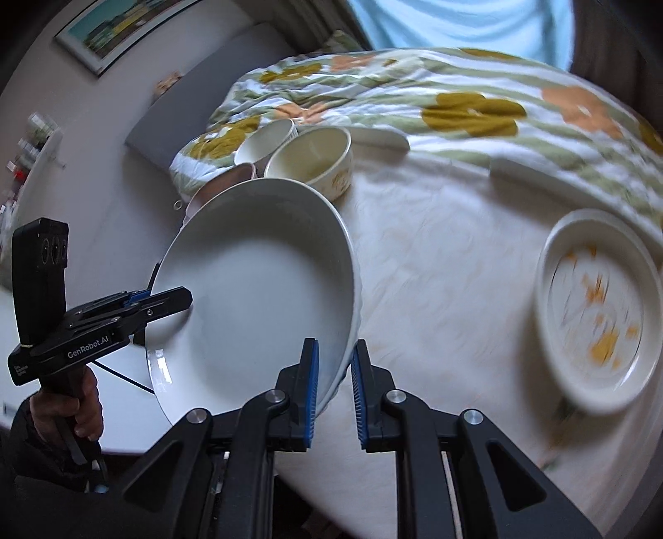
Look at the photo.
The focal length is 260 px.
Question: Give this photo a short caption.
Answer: Grippers handling a large white plate

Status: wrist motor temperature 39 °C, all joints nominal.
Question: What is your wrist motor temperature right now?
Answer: 39 °C

Question: Which is nearer in depth, the point at (x=456, y=104) or point (x=286, y=211)?
Answer: Point (x=286, y=211).

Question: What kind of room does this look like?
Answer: It looks like a bedroom, with a bed covered in patterned bedding beside a table.

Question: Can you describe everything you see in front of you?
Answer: A large white plate is held up between my gripper and another hand-held gripper, over a table with a pale covering. Several bowls stand behind it, and a white dish with orange and yellow decoration is on the right. Beyond the table is a bed with floral and striped bedding, with a bright blue window covering behind it and a framed picture on the wall.

